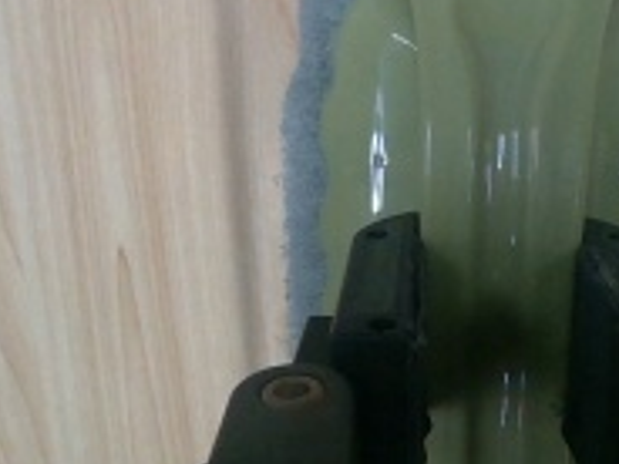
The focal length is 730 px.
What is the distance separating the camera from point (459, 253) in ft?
0.31

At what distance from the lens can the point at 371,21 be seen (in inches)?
4.04

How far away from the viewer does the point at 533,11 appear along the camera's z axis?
0.296ft

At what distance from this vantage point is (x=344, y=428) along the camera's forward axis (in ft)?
0.22

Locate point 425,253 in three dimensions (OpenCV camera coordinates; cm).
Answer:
(1.6, 0.3, 9.6)

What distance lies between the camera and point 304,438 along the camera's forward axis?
0.219 ft

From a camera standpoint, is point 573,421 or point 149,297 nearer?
point 573,421

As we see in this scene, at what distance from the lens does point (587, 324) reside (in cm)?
8.5

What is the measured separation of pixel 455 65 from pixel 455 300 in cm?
3.1

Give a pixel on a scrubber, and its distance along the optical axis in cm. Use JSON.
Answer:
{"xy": [509, 72], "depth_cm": 9.1}

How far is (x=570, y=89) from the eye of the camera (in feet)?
0.30

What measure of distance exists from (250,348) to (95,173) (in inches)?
2.90

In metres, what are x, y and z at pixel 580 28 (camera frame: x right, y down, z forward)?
(0.035, -0.026, 0.090)

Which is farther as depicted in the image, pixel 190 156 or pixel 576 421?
pixel 190 156

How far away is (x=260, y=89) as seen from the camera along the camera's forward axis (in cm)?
20.1

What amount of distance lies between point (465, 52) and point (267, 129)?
115mm

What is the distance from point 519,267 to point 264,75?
0.404ft

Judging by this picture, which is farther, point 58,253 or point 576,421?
point 58,253
